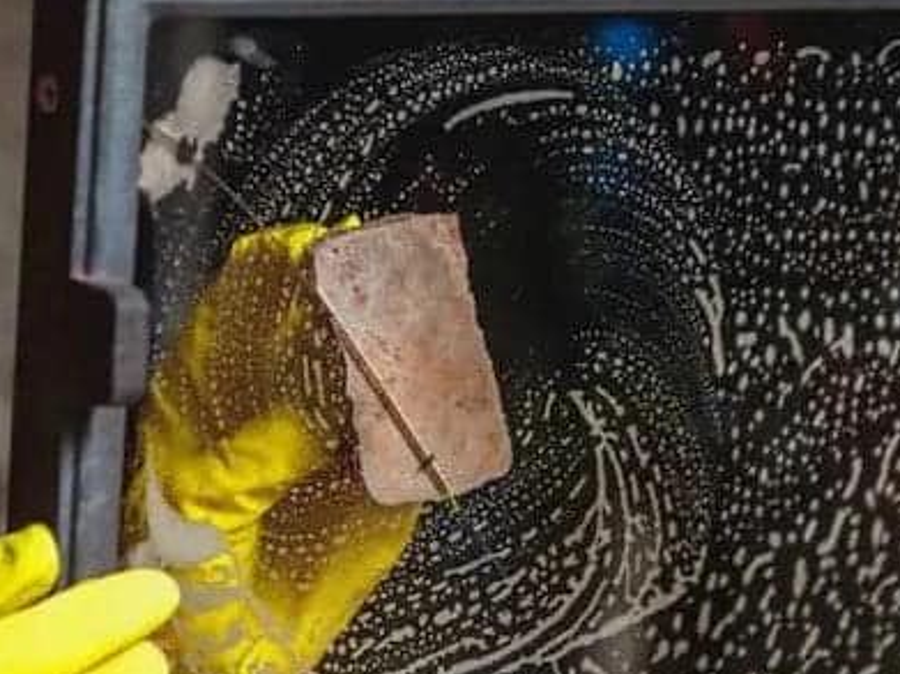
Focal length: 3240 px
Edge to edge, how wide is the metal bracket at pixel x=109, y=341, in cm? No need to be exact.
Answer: 3 cm, roughly.
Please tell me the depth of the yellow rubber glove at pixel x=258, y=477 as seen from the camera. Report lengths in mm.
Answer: Depth: 1167 mm.
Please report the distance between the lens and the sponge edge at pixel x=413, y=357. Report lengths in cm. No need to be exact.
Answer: 116 cm.
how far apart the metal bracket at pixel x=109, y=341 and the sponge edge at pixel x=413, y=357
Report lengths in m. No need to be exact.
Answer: Around 0.13 m.
